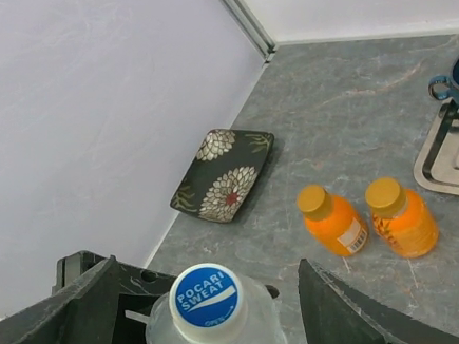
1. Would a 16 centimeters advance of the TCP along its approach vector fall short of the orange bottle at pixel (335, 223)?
Yep
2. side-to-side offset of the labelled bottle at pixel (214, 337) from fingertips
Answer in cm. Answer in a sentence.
The left/right displacement of the labelled bottle at pixel (214, 337) relative to the tool tip is 0.2 centimeters right.
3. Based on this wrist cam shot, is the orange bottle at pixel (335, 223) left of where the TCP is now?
Nope
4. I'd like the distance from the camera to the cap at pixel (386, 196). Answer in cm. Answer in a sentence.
From the viewpoint of this photo, the cap at pixel (386, 196) is 44.4 centimeters away.
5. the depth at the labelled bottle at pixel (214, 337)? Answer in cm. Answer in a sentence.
The depth of the labelled bottle at pixel (214, 337) is 16.5 centimeters.
